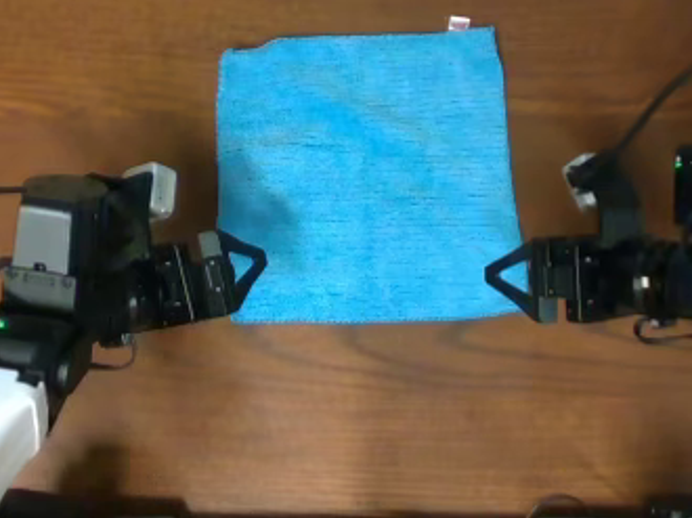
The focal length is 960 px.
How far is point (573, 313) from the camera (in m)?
0.720
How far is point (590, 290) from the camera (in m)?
0.721
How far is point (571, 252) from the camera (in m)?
0.722
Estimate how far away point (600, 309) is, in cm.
72.9
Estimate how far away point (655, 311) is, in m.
0.702
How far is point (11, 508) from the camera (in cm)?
68.7
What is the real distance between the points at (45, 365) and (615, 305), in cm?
41.6
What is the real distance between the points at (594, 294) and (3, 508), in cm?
46.0
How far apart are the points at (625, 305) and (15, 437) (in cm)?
43.9
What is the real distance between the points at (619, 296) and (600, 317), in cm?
2.3
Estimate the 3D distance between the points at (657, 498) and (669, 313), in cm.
14.0
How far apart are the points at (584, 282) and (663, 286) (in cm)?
5.7
